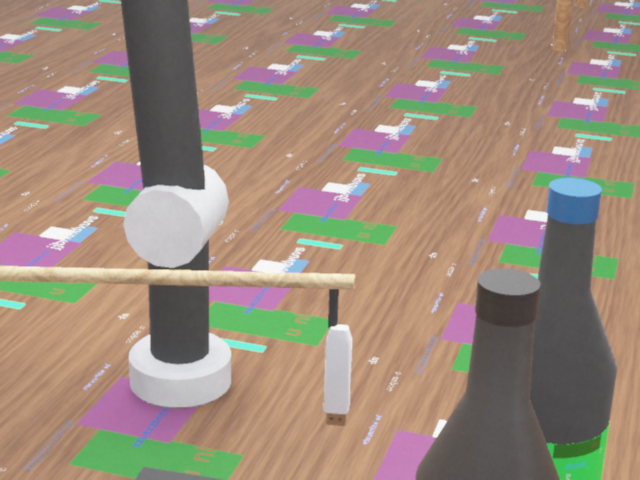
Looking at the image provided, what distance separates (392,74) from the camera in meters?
2.027

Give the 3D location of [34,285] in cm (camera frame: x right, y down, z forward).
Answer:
(-29.4, 4.7, 125.1)

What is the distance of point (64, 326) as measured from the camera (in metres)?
1.171

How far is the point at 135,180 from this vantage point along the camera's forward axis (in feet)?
5.045

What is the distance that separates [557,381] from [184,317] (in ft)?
1.304

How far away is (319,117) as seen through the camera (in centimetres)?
180.0

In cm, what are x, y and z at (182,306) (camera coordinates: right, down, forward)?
(-11.5, 5.6, 101.7)

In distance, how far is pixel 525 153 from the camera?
1677 mm

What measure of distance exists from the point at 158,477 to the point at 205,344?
0.566 feet

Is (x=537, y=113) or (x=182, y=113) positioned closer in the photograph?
(x=182, y=113)

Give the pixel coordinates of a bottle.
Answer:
[571, 337]

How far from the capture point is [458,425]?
1.991 ft

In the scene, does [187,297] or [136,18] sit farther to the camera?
[187,297]

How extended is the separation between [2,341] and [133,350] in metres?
0.157

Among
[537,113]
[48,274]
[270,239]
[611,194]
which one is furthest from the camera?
[537,113]

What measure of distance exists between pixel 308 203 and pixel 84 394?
1.642 feet

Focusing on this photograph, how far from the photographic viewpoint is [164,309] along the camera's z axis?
3.345 ft

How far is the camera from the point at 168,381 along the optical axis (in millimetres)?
1024
